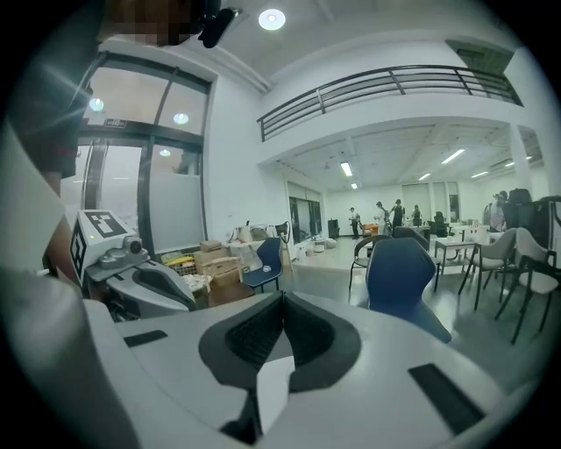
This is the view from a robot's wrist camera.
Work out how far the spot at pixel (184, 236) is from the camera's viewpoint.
2.71 m.
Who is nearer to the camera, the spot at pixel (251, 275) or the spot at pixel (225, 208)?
The spot at pixel (251, 275).
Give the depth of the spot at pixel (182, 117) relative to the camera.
2.44 m.
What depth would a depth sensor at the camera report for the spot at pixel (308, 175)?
6.52 m.
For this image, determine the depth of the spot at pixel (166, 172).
2.33 m.
